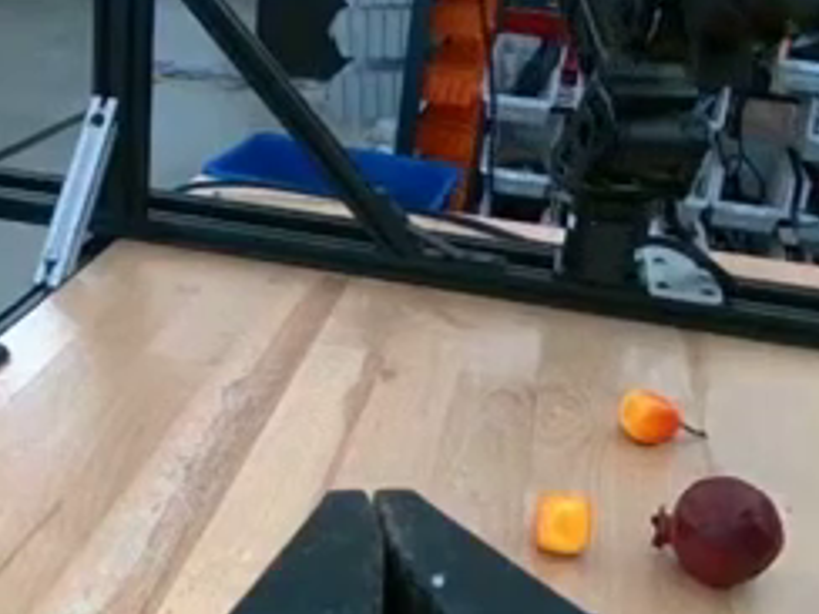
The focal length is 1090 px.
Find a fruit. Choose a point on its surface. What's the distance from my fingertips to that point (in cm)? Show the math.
Where the fingertips would meet: at (366, 538), depth ≈ 10.9 cm
Fruit: at (719, 528), depth ≈ 47.7 cm
Forward = object depth - fingertip depth = 47.7 - 10.9 = 36.8 cm
Right of the fingertips ≈ 19.1 cm
Down from the fingertips ≈ 5.9 cm
Total distance = √(forward² + right² + down²) = √(36.8² + 19.1² + 5.9²) = 41.9 cm
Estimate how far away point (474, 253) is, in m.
0.810
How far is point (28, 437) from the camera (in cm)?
57.1
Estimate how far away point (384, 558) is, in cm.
8.8
